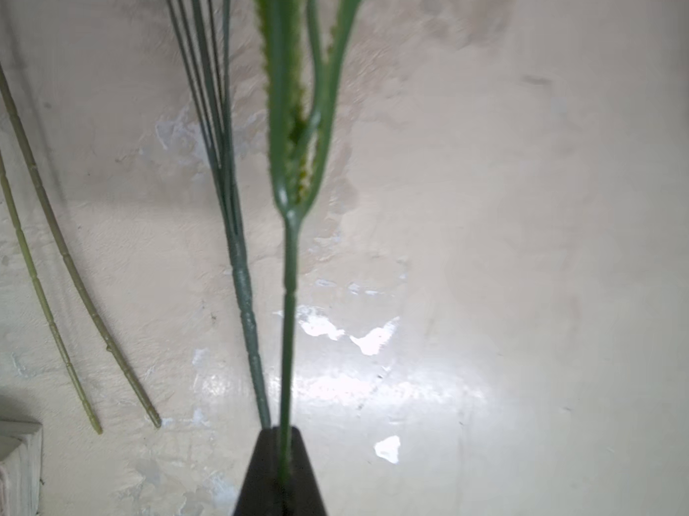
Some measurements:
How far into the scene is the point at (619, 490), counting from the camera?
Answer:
It's about 263 millimetres away.
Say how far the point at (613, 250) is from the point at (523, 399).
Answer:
Straight line: 100 millimetres.
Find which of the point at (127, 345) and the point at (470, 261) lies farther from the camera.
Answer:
The point at (470, 261) is further away.
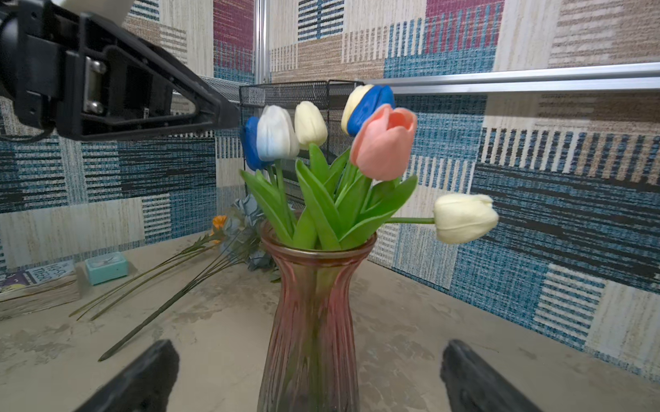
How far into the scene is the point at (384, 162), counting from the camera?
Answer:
It's about 156 millimetres away.
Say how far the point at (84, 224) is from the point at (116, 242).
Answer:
Straight line: 81 millimetres.
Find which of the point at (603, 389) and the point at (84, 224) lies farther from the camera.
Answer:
The point at (84, 224) is further away.
